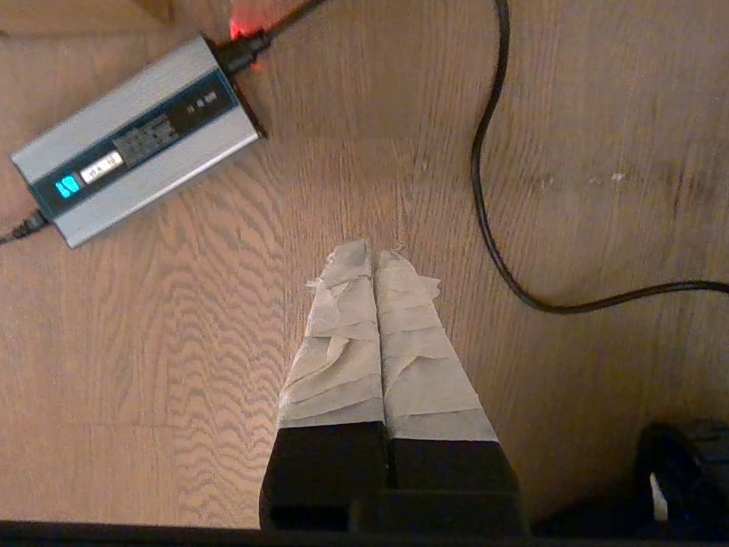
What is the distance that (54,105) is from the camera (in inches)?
18.10

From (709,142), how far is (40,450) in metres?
0.79

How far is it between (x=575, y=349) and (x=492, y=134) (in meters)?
0.24

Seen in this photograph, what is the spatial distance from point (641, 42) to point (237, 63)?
37.2cm

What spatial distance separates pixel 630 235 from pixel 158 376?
1.705 ft

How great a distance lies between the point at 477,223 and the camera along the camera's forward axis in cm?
50.7

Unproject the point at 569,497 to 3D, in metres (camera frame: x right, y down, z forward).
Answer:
(0.237, 0.260, 0.587)

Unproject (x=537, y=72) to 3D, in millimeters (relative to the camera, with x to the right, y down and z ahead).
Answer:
(161, -189, 478)

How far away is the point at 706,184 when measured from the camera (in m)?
0.51

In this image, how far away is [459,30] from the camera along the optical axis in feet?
1.53

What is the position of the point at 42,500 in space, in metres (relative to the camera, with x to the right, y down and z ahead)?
(-0.399, 0.281, 0.567)

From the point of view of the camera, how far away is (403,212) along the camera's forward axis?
501 millimetres

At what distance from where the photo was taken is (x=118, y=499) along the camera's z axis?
569mm

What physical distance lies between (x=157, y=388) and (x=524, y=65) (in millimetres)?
504

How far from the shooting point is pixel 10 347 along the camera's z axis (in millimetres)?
514

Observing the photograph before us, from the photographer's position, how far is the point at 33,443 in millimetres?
546

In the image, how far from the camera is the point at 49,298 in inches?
19.76

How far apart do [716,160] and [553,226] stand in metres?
0.16
